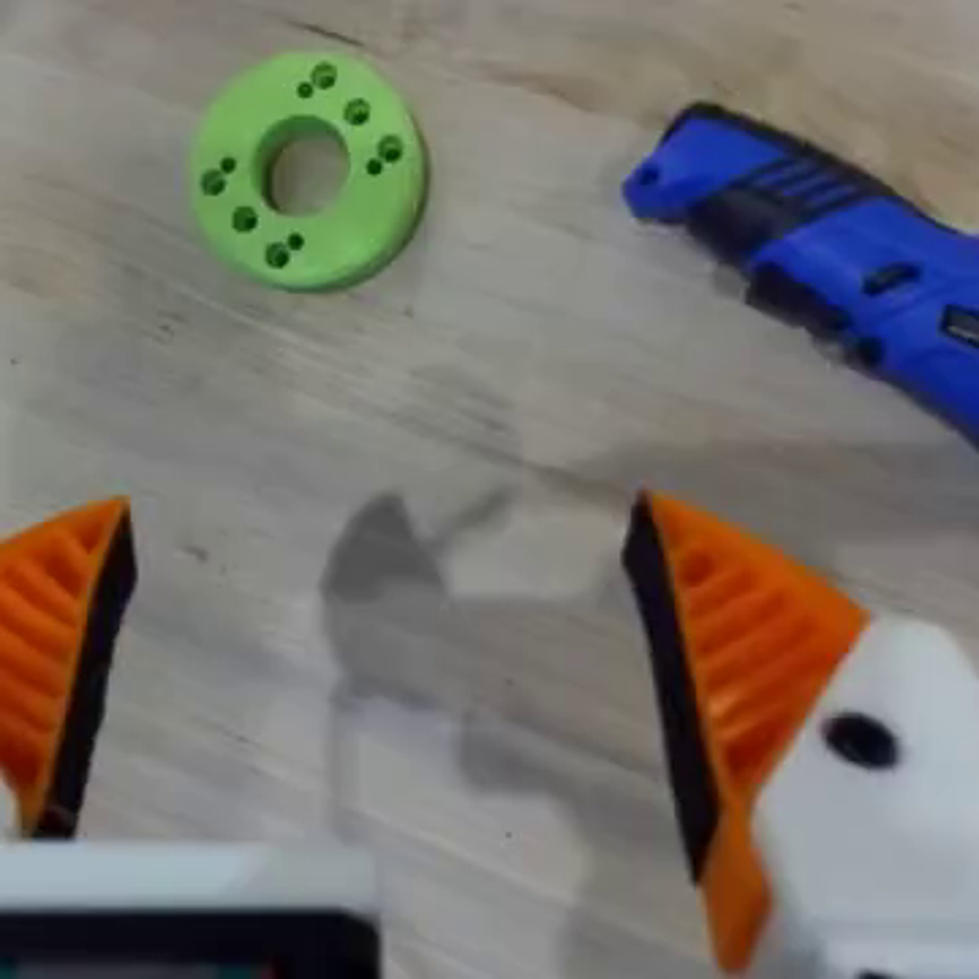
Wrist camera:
Q: For a two-finger grasp, how wide is the green disc in centimeters? Digits only.
A: 8.9
Q: how far away is the screwdriver from the camera in this shot
[centimeters] Digits only.
A: 31.6
Q: What distance separates the green disc from the camera in centimeters? Digits only.
A: 37.6
